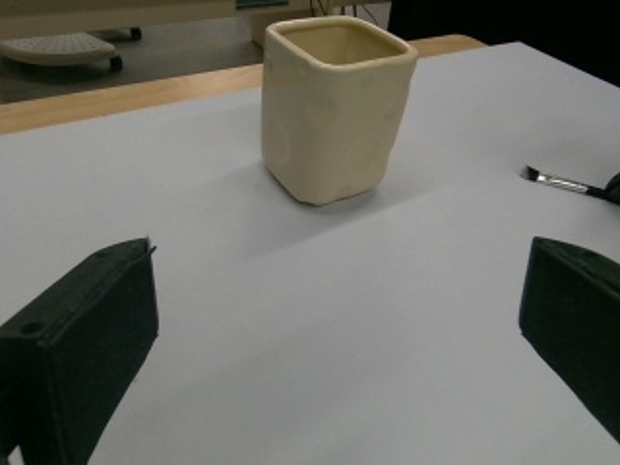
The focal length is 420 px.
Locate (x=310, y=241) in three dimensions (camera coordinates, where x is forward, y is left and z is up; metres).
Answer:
(0.288, 0.000, -0.006)

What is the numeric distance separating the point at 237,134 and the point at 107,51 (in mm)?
1586

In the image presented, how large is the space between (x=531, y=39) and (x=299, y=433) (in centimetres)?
144.0

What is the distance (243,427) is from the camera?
194 millimetres

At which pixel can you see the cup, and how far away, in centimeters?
(338, 103), 25.0 centimeters

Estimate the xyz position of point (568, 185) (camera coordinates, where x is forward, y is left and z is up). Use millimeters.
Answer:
(370, -223, 41)

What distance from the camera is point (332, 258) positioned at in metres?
0.279

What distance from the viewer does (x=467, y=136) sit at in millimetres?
416

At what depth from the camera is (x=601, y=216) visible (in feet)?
1.134

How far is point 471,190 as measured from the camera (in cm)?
35.1

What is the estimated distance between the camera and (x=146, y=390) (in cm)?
20.1

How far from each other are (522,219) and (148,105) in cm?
36.7

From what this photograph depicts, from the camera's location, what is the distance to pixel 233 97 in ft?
1.392

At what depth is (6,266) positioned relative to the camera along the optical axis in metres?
0.245

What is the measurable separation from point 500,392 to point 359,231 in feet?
0.432

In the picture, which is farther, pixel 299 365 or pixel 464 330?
pixel 464 330

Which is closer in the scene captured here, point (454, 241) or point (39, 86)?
point (454, 241)

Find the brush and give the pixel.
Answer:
(562, 181)

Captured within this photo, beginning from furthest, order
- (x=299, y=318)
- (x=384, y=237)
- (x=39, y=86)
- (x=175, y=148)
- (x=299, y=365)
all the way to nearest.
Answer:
(x=39, y=86), (x=175, y=148), (x=384, y=237), (x=299, y=318), (x=299, y=365)
